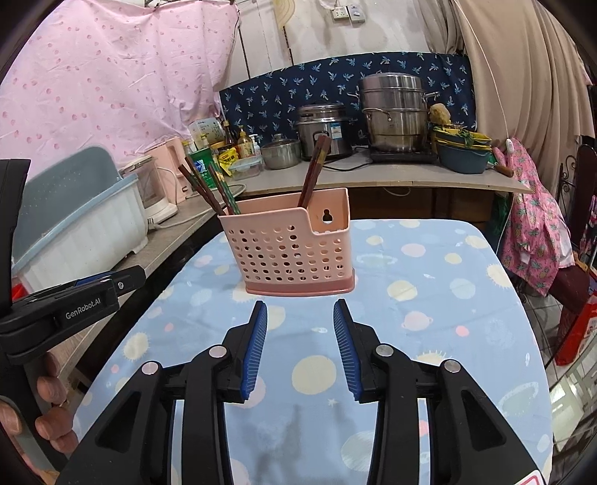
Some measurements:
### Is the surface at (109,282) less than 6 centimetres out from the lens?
Nope

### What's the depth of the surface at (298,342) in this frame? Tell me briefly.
The surface at (298,342) appears at a camera distance of 28.6 centimetres.

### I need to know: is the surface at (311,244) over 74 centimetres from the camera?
Nope

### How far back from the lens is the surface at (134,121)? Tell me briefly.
The range from the camera to the surface at (134,121) is 62.9 centimetres.

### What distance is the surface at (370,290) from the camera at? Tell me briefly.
Along the camera's viewing axis, the surface at (370,290) is 33.8 centimetres out.

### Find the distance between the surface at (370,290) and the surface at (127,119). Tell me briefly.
The straight-line distance between the surface at (370,290) and the surface at (127,119) is 99.1 centimetres.

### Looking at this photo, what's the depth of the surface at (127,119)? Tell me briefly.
From the viewpoint of this photo, the surface at (127,119) is 59.4 centimetres away.

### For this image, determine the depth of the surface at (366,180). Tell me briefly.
Along the camera's viewing axis, the surface at (366,180) is 67.8 centimetres out.

